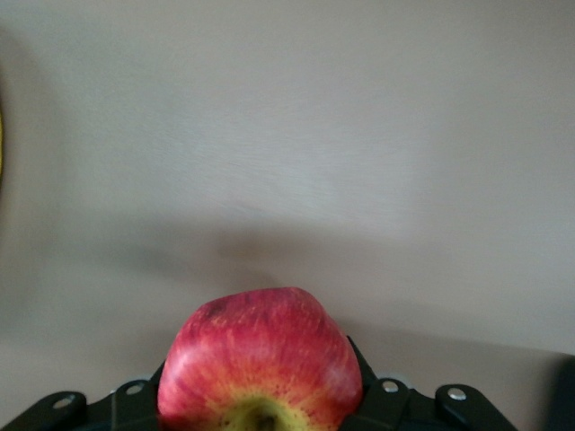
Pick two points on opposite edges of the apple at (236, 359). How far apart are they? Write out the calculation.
Real size ~ 6.0 cm
Opposite edges: (166, 359), (356, 359)
Size in pixels = 356 - 166 = 190 px
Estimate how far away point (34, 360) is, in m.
0.19
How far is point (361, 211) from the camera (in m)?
0.20
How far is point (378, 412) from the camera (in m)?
0.10
